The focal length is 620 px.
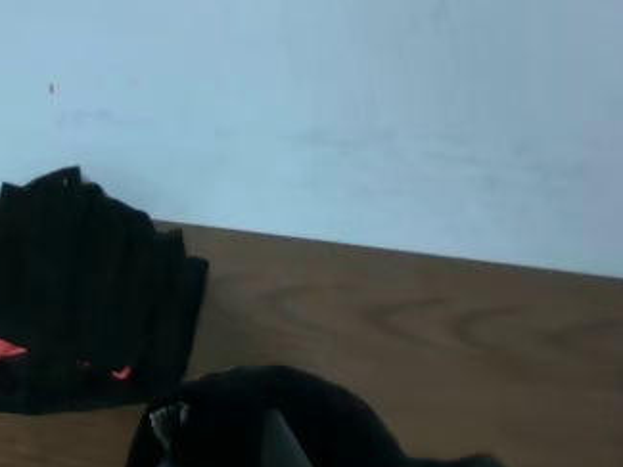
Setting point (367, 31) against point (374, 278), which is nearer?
point (367, 31)

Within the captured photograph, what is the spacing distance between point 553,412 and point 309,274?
276 mm

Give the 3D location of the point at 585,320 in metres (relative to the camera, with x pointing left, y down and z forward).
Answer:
(-0.297, 0.096, 0.737)

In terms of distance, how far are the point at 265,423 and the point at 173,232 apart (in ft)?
2.01

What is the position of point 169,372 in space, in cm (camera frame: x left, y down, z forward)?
(13.2, 12.8, 56.5)

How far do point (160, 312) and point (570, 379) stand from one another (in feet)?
1.38

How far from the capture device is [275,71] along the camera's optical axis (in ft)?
1.97

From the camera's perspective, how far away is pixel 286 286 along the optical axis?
69.7 cm

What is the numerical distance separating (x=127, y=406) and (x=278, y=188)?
287mm

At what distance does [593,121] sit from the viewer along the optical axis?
642mm

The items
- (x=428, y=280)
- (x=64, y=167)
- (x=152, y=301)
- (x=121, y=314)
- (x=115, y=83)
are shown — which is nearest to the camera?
(x=121, y=314)

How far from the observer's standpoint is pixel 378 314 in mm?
691

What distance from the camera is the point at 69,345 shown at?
0.49 meters

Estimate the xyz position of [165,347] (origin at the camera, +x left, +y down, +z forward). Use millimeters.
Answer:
(138, 107, 574)

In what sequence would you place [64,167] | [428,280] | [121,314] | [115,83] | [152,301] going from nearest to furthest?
[121,314], [152,301], [115,83], [64,167], [428,280]

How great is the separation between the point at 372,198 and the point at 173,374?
11.60 inches

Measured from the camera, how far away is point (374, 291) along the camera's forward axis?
71.5 centimetres

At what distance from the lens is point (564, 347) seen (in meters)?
0.70

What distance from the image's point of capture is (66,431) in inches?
20.85

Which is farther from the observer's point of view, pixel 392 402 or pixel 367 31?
pixel 392 402

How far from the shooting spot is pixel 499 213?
0.72 m

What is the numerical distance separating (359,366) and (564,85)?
331 mm
